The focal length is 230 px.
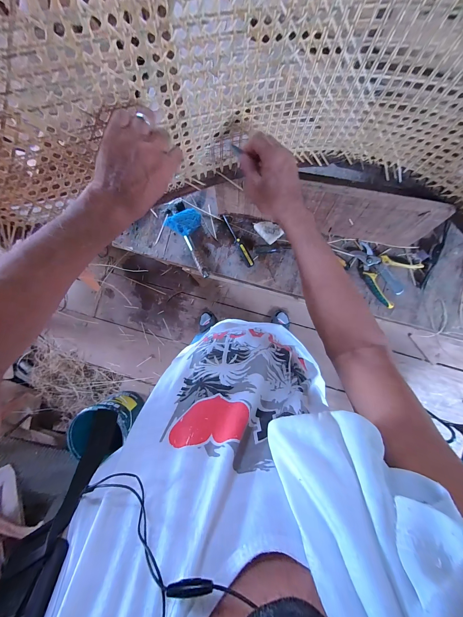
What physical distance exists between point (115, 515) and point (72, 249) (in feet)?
0.841

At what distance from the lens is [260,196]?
1.122ft

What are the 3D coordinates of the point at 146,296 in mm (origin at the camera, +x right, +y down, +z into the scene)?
(-520, -74, 1398)

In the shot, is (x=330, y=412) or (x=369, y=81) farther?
(x=369, y=81)

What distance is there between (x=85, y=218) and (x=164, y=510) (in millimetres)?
295

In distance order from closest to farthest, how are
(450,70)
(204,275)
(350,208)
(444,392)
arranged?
(450,70) < (350,208) < (204,275) < (444,392)

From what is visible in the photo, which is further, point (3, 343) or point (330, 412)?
point (3, 343)

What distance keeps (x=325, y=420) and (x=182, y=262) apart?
0.581 metres

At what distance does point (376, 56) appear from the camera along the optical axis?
0.308m

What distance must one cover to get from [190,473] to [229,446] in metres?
0.037

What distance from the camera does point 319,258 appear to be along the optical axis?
326 millimetres

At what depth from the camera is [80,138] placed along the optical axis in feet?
1.031

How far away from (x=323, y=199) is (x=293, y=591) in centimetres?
58.8

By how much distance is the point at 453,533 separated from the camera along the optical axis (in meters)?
0.112

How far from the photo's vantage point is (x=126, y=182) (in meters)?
0.276

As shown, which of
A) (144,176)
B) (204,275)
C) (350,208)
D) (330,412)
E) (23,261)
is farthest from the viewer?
(204,275)

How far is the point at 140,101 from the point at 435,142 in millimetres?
498

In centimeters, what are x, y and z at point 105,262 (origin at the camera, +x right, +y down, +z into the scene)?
(-79.8, -29.2, 144.2)

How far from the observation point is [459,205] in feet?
1.546

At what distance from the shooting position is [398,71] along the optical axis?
1.066ft

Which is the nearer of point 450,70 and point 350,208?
point 450,70

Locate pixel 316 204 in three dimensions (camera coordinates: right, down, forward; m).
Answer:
(0.199, -0.243, 0.534)

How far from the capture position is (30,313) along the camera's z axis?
0.248 meters
